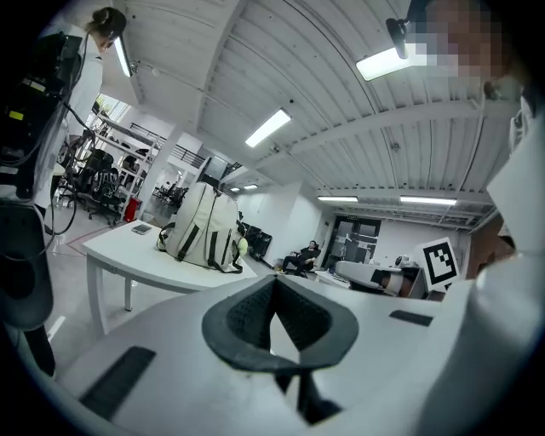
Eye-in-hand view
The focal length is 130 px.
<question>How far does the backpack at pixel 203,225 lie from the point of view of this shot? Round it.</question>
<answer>2ft</answer>
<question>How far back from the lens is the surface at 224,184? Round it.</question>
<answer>18ft</answer>
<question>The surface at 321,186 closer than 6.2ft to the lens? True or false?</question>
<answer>False</answer>
